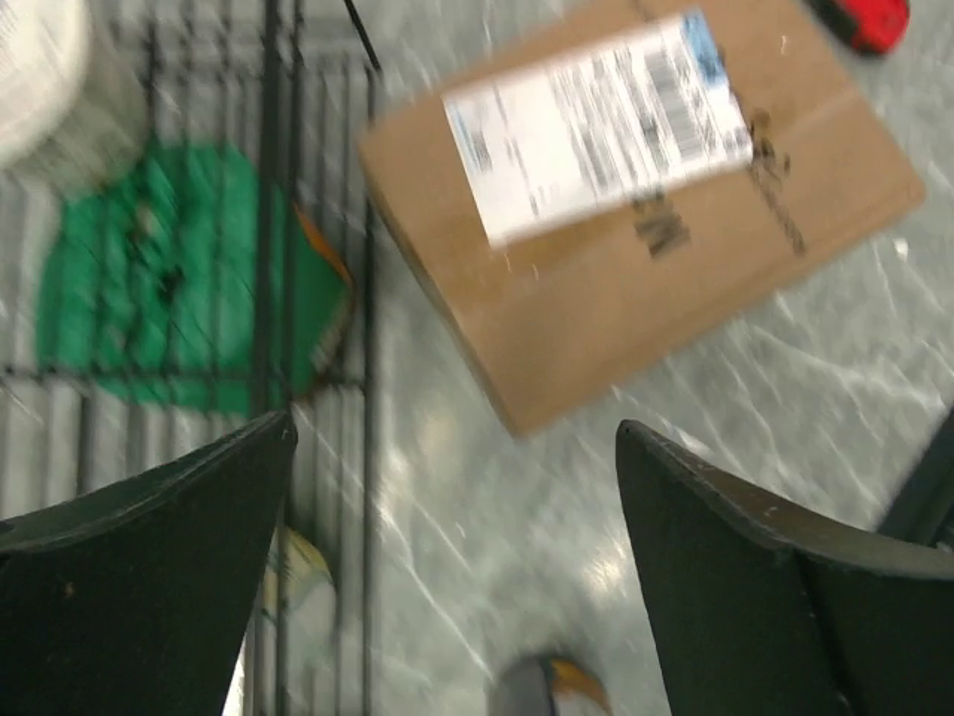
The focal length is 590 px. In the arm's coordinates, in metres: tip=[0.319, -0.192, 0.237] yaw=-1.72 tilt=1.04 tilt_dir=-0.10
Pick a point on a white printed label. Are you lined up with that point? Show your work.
White printed label: pixel (631, 118)
Going straight down, the gripper lands at: (498, 443)
Gap right in the image ≈ 0.068 m
Gap up in the image ≈ 0.150 m
Image right, in the arm's axes = (cos(yaw), sin(yaw)) = (cos(-1.72), sin(-1.72)) = (-0.149, -0.989)
Image up, in the arm's axes = (-sin(yaw), cos(yaw)) = (0.989, -0.149)
Move = gap right × image right + gap up × image up = 0.068 × (-0.149, -0.989) + 0.150 × (0.989, -0.149) = (0.138, -0.090) m
New position = tip + move = (0.319, -0.192) + (0.138, -0.090) = (0.457, -0.282) m
Distance to move = √(0.138² + (-0.090)²) = 0.165 m
Lined up (within 0.02 m)? 0.165 ≥ 0.02, so no
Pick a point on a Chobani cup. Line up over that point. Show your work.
Chobani cup: pixel (75, 123)
Going straight down, the gripper lands at: (498, 443)
Gap right in the image ≈ -0.142 m
Gap up in the image ≈ 0.108 m
Image right, in the arm's axes = (cos(yaw), sin(yaw)) = (cos(-1.72), sin(-1.72)) = (-0.149, -0.989)
Image up, in the arm's axes = (-sin(yaw), cos(yaw)) = (0.989, -0.149)
Move = gap right × image right + gap up × image up = -0.142 × (-0.149, -0.989) + 0.108 × (0.989, -0.149) = (0.128, 0.124) m
New position = tip + move = (0.319, -0.192) + (0.128, 0.124) = (0.447, -0.068) m
Distance to move = √(0.128² + 0.124²) = 0.178 m
Lined up already (within 0.02 m)? 0.178 ≥ 0.02, so no
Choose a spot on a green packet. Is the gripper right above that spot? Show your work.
Green packet: pixel (146, 287)
Going straight down, the gripper lands at: (498, 443)
Gap right in the image ≈ -0.150 m
Gap up in the image ≈ 0.065 m
Image right, in the arm's axes = (cos(yaw), sin(yaw)) = (cos(-1.72), sin(-1.72)) = (-0.149, -0.989)
Image up, in the arm's axes = (-sin(yaw), cos(yaw)) = (0.989, -0.149)
Move = gap right × image right + gap up × image up = -0.150 × (-0.149, -0.989) + 0.065 × (0.989, -0.149) = (0.087, 0.139) m
New position = tip + move = (0.319, -0.192) + (0.087, 0.139) = (0.406, -0.053) m
Distance to move = √(0.087² + 0.139²) = 0.164 m
Lined up (within 0.02 m)? 0.164 ≥ 0.02, so no
